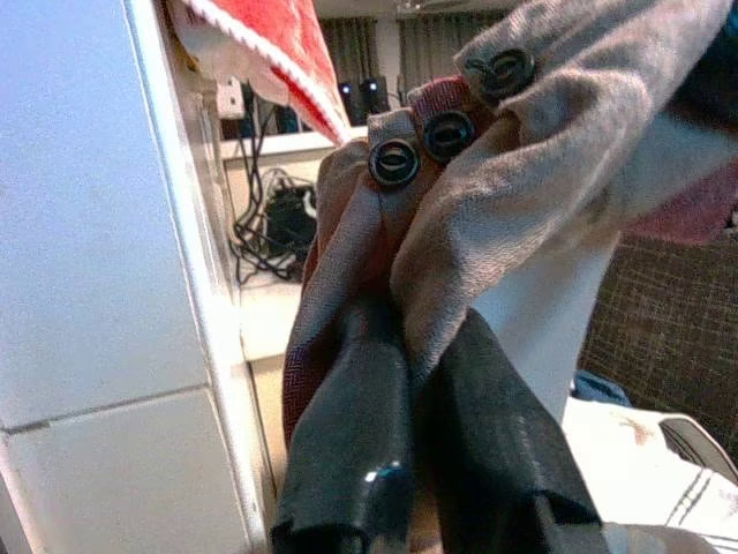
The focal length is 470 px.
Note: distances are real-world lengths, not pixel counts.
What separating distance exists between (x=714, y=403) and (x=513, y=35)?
561 millimetres

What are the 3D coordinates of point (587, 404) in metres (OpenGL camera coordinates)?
(0.198, -0.116, -0.430)

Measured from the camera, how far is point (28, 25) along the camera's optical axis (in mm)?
225

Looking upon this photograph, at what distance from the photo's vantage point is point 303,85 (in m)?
0.359

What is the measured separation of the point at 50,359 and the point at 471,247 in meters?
0.287

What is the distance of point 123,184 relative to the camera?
0.849 ft

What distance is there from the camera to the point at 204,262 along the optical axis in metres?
0.294

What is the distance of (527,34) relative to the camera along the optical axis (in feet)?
0.294

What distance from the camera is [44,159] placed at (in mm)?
241

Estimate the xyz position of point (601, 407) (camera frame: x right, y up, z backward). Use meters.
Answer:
(0.207, -0.117, -0.422)

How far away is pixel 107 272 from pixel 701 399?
585 mm

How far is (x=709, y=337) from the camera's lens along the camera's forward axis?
51.3 cm

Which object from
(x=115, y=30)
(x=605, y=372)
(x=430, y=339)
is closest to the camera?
(x=430, y=339)

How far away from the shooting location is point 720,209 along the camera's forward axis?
0.332 feet

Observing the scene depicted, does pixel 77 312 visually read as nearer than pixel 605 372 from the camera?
Yes

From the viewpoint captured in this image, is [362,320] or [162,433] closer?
[362,320]

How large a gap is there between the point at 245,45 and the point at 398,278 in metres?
0.307

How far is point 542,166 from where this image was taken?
0.069 metres

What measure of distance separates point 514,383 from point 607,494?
13.59 inches

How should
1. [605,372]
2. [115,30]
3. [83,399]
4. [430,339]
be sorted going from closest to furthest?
1. [430,339]
2. [115,30]
3. [83,399]
4. [605,372]

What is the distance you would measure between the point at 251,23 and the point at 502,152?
30.7cm

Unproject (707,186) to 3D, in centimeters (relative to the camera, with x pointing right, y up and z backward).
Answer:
(7.2, 2.0, -9.9)
